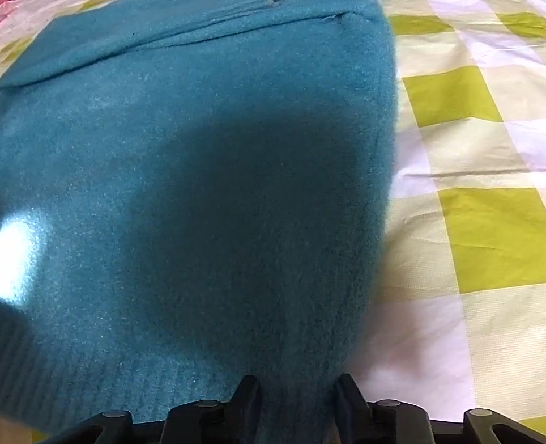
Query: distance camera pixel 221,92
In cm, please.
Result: Approximately 29.3 cm.
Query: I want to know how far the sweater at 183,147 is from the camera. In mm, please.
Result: I'd say 263 mm.
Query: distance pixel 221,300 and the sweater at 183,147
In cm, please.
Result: About 11.6 cm apart.
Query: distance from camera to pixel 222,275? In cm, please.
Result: Depth: 19.7 cm.
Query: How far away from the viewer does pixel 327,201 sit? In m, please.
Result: Somewhere near 0.203 m.
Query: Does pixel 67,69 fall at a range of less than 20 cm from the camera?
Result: no
